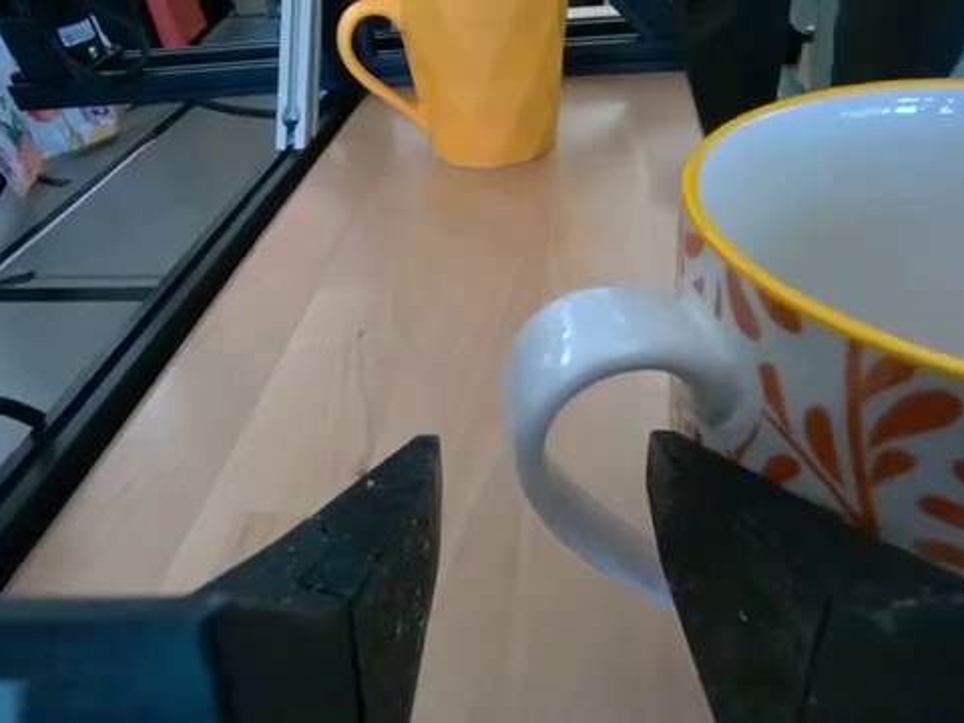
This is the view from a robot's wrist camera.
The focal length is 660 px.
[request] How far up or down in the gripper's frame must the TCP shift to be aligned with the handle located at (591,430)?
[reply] Down by 3.6 cm
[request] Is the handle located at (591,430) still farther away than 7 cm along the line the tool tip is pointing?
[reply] Yes
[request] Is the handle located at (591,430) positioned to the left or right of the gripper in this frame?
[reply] Right
